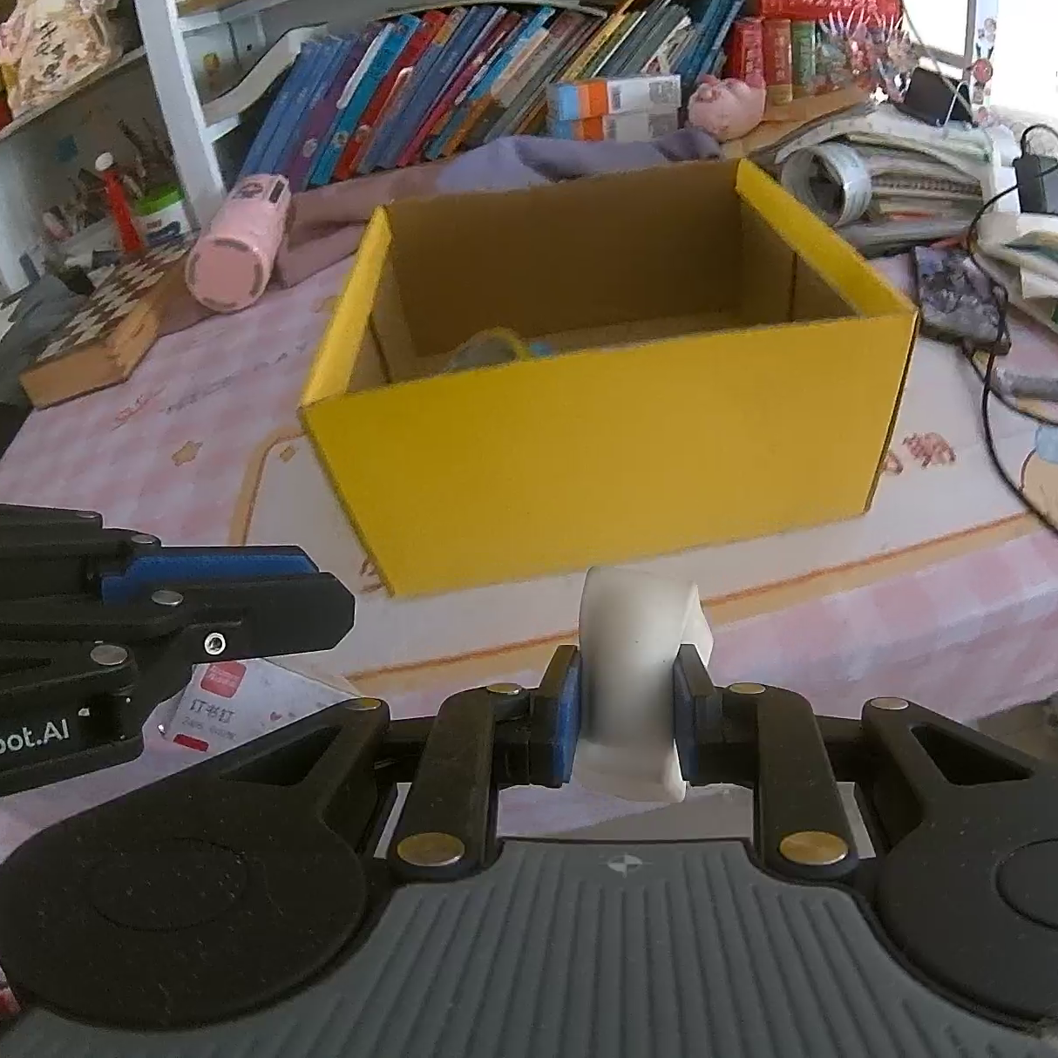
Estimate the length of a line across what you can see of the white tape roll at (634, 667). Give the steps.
Real span: about 5.2 cm
Edges: (637, 801), (649, 572)
Apparent span = sqrt((649 - 637)^2 + (801 - 572)^2) = 229 px
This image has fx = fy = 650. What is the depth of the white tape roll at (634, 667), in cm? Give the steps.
Distance from the camera = focal length * real span / apparent span = 650 * 5.2 / 229 = 14.8 cm
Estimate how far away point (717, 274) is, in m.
0.433
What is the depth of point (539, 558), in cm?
29.1
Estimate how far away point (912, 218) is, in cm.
54.2
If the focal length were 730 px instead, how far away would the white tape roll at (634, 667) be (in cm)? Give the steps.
Distance from the camera = focal length * real span / apparent span = 730 * 5.2 / 229 = 16.6 cm
